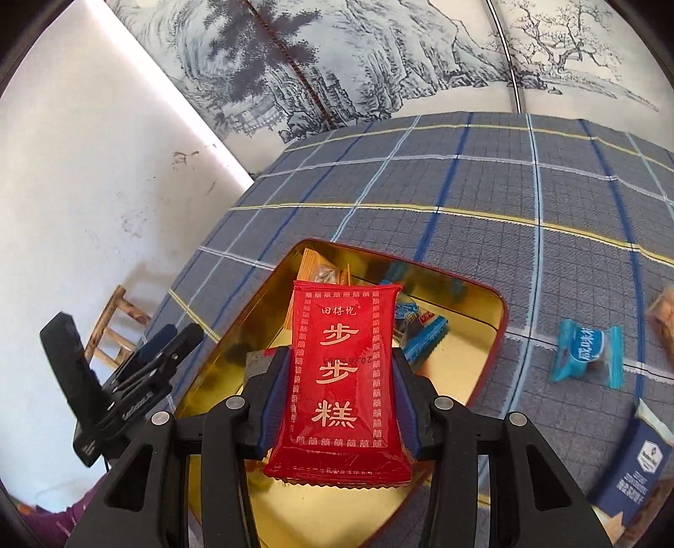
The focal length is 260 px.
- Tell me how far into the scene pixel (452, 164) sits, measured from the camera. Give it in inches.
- The camera is 10.8 inches from pixel (452, 164).
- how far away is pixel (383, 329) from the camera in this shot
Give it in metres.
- It's 0.116 metres away.
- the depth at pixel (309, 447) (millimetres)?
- Roughly 91 millimetres from the viewpoint.
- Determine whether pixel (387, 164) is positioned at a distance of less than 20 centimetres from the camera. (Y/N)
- N
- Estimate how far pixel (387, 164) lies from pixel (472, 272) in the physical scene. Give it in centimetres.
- Roughly 22.3 centimetres.
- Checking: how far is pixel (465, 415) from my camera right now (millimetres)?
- Somewhere near 69 millimetres.
